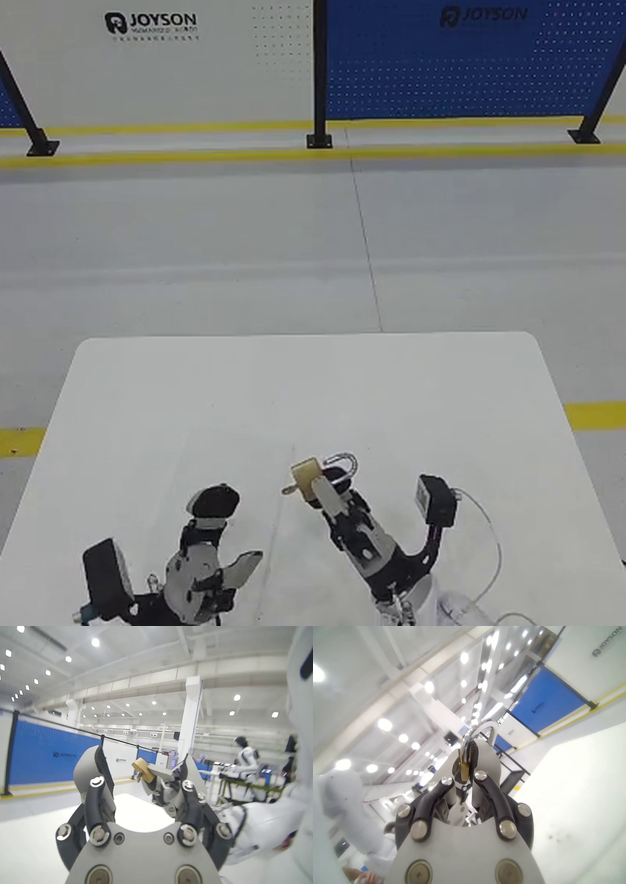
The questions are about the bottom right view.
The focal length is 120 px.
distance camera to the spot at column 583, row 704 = 69.0 inches
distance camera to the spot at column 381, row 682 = 127.3 inches
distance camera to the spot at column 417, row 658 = 135.8 inches
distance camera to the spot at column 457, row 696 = 215.7 inches
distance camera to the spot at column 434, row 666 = 139.6 inches
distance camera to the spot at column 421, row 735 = 219.4 inches
